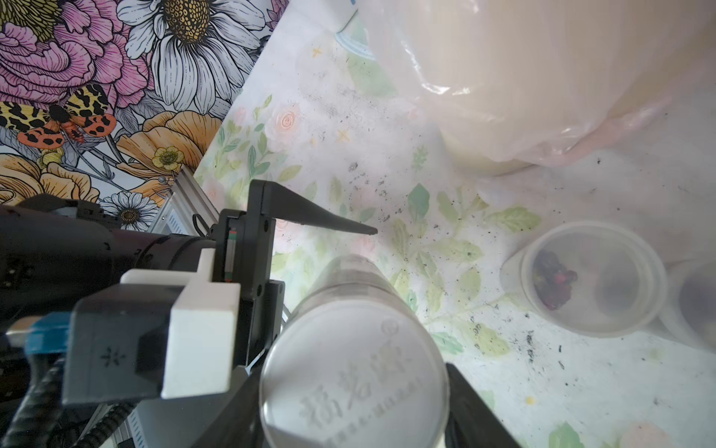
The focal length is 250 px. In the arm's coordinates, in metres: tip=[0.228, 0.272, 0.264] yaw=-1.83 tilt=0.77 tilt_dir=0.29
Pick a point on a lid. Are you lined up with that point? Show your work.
Lid: pixel (354, 388)
Where the gripper would land if it went straight down: (353, 377)
Offset right in the image ≈ 0.007 m
Offset up in the image ≈ 0.001 m
Image right, in the arm's axes = (cos(yaw), sin(yaw)) = (cos(-1.83), sin(-1.83)) = (-0.256, -0.967)
Image up, in the arm's axes = (-sin(yaw), cos(yaw)) = (0.967, -0.256)
Move = offset right × image right + offset up × image up = 0.007 × (-0.256, -0.967) + 0.001 × (0.967, -0.256) = (-0.001, -0.007) m
Goal = tip + move = (0.228, 0.272) + (-0.001, -0.007) = (0.227, 0.265) m
Length of the move = √((-0.001)² + (-0.007)²) = 0.007 m
Lined up (within 0.02 m)? 0.007 < 0.02, so yes
